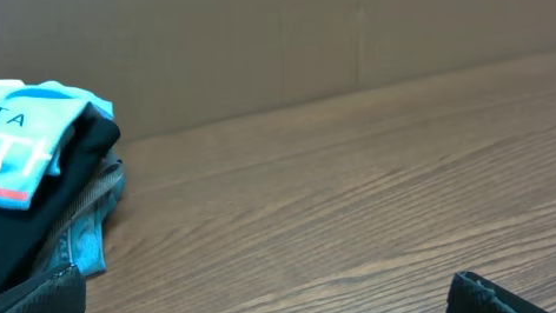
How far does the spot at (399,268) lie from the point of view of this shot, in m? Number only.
0.327
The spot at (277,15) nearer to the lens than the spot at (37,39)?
Nope
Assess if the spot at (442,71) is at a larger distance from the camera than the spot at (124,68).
Yep
